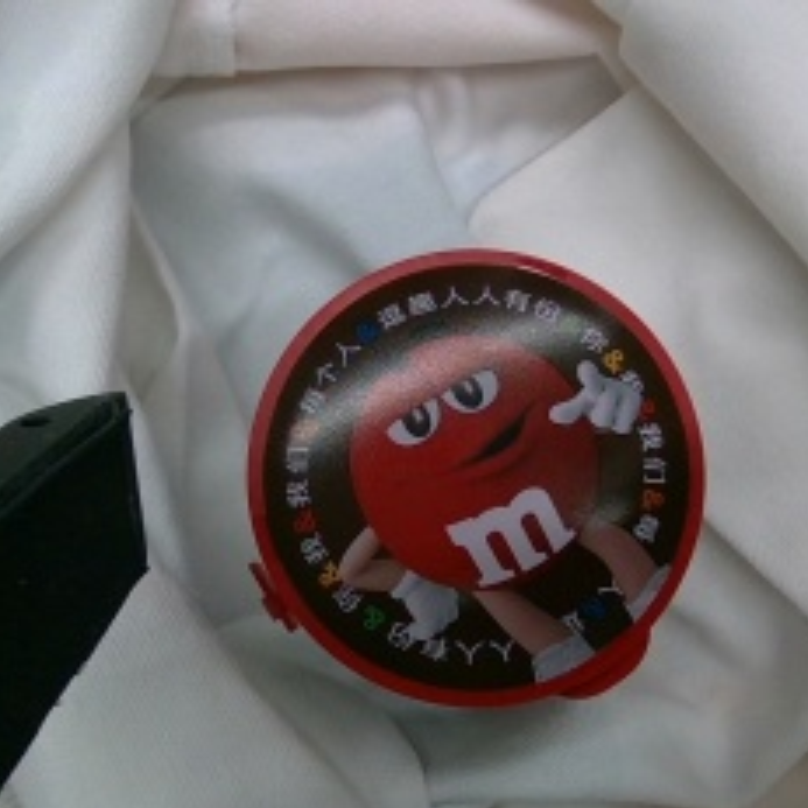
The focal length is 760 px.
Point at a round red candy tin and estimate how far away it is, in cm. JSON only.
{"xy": [480, 449], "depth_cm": 10.4}
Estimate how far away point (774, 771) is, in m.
0.151
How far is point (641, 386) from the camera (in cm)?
10.6
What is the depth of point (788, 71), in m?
0.160
